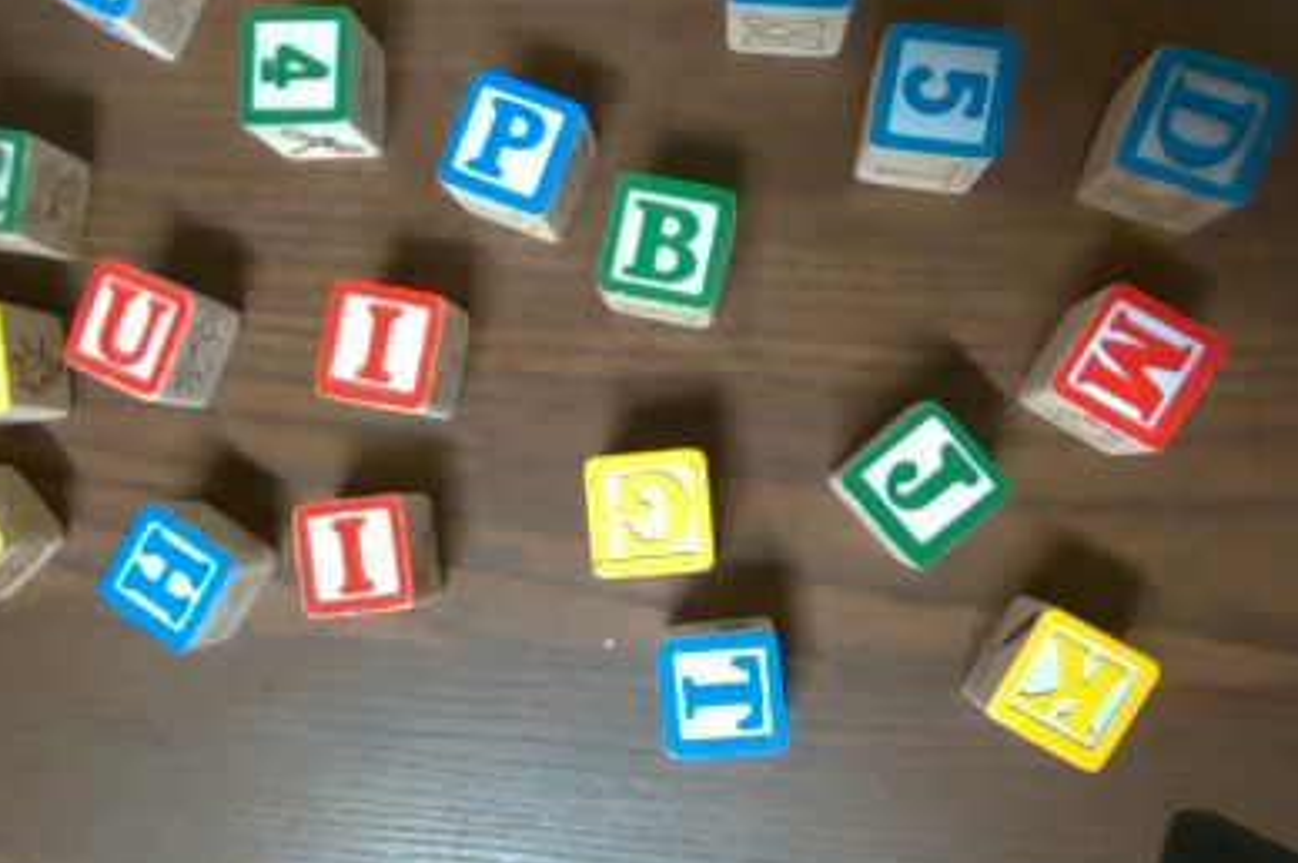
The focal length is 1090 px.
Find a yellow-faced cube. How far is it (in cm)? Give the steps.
Pixel: (647, 490)
Endpoints: (644, 452), (655, 572)
Span in the image = √((655 - 644)² + (572 - 452)²) = 121 px
True span ≈ 3.0 cm
Distance from the camera = focal length × true span / span in the image = 1090 × 3.0 / 121 = 27.0 cm
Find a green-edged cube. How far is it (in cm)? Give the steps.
Pixel: (677, 215)
Endpoints: (652, 316), (681, 182)
Span in the image = √((681 - 652)² + (316 - 182)²) = 137 px
True span ≈ 3.3 cm
Distance from the camera = focal length × true span / span in the image = 1090 × 3.3 / 137 = 26.3 cm
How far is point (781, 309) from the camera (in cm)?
29.2
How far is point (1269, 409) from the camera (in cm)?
27.5
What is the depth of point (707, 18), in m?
0.292
